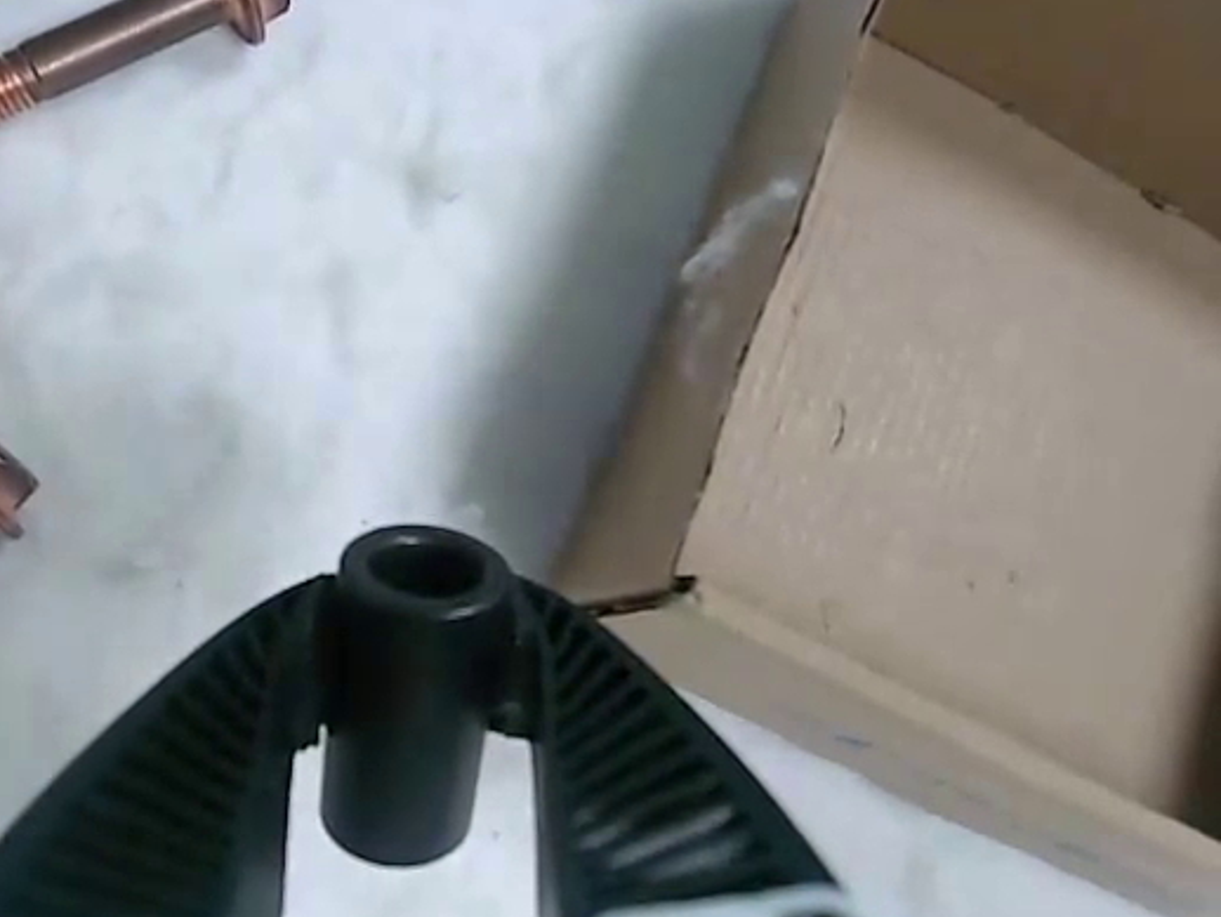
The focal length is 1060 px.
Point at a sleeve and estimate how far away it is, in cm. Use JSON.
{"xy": [413, 734], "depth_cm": 11.9}
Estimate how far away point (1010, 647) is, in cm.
19.6
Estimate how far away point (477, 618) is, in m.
0.115
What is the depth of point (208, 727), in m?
0.101
